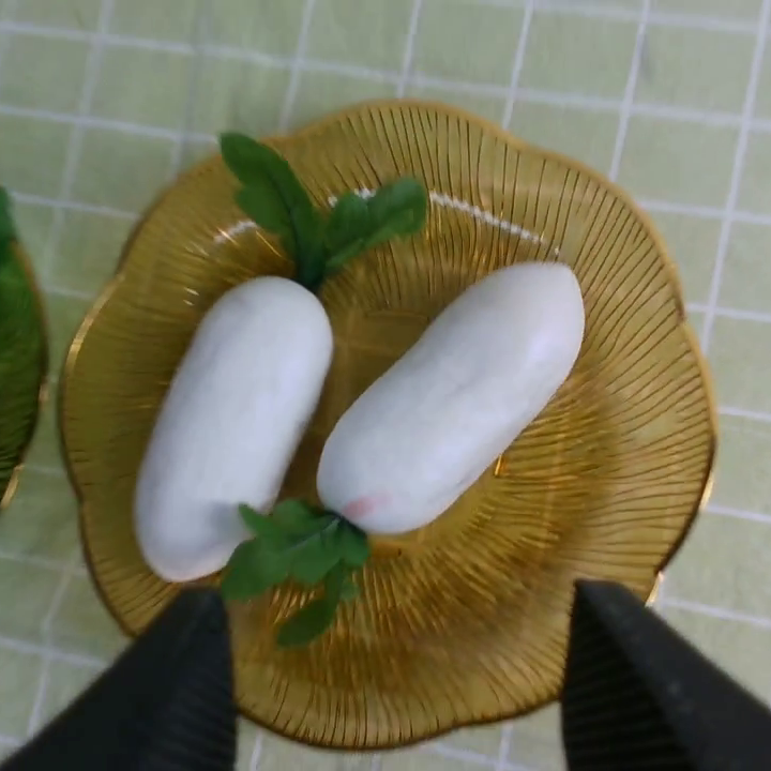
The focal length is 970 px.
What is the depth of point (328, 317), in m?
0.400
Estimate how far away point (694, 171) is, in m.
0.389
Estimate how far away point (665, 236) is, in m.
0.388
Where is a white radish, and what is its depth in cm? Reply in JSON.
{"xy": [439, 416], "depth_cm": 33.3}
